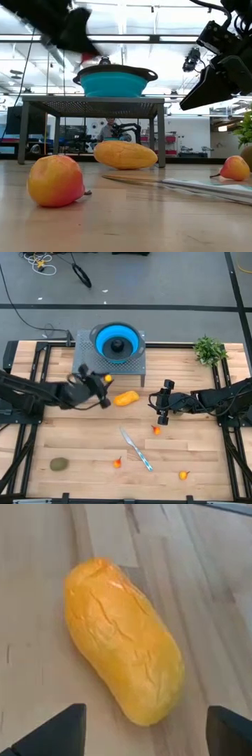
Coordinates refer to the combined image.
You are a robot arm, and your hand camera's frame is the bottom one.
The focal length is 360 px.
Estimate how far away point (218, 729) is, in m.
0.096
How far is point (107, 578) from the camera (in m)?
0.232
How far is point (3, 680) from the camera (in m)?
0.226
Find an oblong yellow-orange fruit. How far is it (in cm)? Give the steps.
Position in the image: (123, 657)
Opposite edges: (72, 568), (173, 708)
Span in pixels = sqrt((173 - 72)**2 + (708 - 568)**2) = 173 px
Actual span ~ 11.2 cm
Distance from the camera = focal length * actual span / span in pixels = 360 * 11.2 / 173 = 23.3 cm
